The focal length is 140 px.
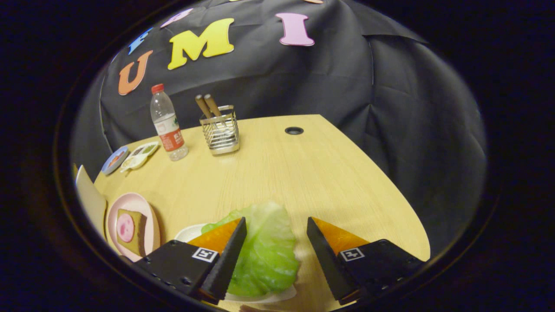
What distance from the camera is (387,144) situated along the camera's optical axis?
0.542 metres

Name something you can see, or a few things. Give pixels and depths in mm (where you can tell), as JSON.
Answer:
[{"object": "wooden table", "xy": [303, 173], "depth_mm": 269}, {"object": "pink plate", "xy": [149, 219]}, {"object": "pale green lettuce leaf", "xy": [265, 251]}, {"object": "wire holder", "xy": [220, 132]}, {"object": "water bottle", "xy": [167, 123]}, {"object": "small white tray", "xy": [188, 233]}]

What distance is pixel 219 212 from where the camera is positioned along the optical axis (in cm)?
18.8

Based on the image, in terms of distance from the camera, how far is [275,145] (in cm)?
36.2

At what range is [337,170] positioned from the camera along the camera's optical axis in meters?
0.269

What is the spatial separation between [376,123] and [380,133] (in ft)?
0.207

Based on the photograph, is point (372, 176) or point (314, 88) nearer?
point (372, 176)

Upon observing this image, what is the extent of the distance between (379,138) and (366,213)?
1.967 ft

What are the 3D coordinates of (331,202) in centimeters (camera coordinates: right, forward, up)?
(8.0, 20.5, -8.0)

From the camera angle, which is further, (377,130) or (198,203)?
(377,130)

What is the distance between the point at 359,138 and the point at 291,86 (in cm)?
50.5

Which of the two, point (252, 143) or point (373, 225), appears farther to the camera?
point (252, 143)

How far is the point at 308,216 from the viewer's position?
0.185m

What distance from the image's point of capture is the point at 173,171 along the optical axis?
27.2cm

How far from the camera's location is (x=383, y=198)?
0.636 feet

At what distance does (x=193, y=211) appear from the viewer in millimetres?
183

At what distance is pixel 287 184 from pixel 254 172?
2.97 inches

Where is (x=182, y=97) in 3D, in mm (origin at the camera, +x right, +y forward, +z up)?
(-492, 492, 348)
